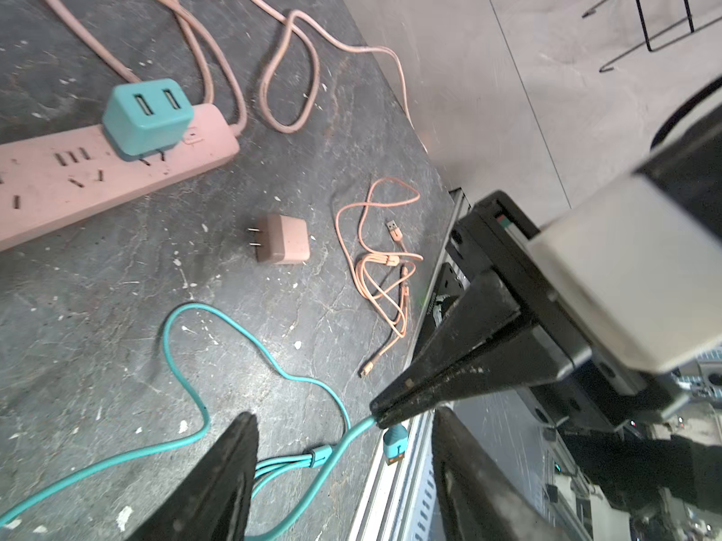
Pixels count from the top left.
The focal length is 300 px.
Operator: If the image were cropped to keep only x >= width / 2, would the teal charger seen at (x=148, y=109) be cut out?
Robot: yes
Operator: Which direction of camera yaw, right or left, would take the teal charger farther from the middle of the image?
Robot: right
